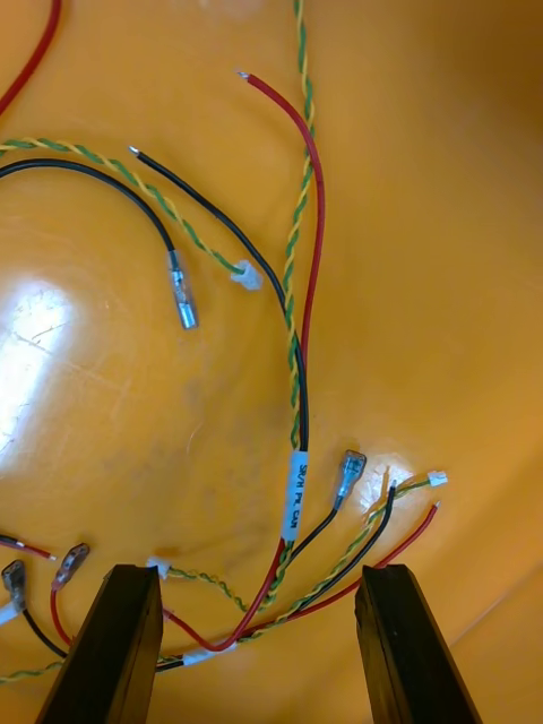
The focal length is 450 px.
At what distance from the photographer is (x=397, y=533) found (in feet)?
0.543

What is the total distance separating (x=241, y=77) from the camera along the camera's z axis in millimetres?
108

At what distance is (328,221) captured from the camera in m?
0.122

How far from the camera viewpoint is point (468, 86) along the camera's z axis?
0.112 meters

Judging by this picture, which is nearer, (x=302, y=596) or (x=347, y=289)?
(x=347, y=289)

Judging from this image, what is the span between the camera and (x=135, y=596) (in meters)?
0.093

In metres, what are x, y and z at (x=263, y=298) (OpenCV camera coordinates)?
(0.000, -0.018, 0.129)

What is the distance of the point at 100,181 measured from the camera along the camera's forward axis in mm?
116

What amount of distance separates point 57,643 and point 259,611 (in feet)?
0.273

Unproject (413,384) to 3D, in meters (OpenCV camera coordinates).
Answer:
(0.048, 0.007, 0.142)

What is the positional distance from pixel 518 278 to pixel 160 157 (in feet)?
0.351

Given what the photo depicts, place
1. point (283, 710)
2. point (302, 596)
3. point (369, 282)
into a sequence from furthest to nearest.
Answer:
point (283, 710), point (302, 596), point (369, 282)

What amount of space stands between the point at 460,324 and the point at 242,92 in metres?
0.089

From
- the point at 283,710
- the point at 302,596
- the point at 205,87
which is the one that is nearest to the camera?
the point at 205,87

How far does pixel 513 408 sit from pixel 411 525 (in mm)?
56

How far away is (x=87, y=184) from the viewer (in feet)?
0.380

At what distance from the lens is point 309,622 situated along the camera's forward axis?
0.183 m

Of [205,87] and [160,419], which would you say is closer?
[205,87]

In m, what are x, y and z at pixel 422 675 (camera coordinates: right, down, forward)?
(0.027, 0.053, 0.074)

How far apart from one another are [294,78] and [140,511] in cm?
14.1

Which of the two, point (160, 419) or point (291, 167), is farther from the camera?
point (160, 419)

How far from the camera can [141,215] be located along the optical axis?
0.119m

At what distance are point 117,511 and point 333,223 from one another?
11.9 centimetres
